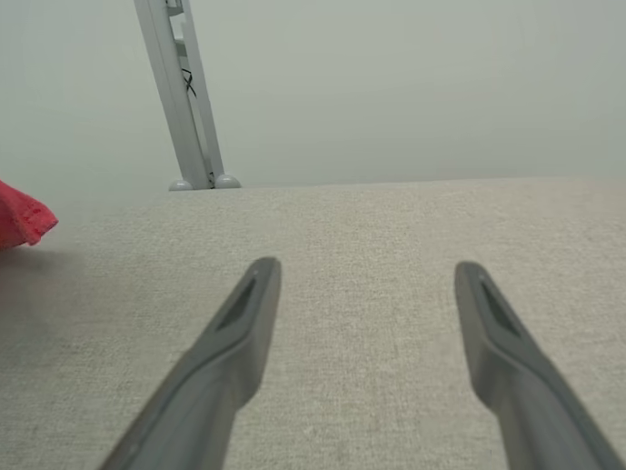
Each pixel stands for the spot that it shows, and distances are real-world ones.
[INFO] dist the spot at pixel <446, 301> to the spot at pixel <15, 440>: 21.9 centimetres
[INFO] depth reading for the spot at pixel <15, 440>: 20.5 centimetres
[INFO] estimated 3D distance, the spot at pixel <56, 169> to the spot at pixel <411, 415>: 72.6 centimetres
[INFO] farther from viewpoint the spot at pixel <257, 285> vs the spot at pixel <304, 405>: the spot at pixel <304, 405>
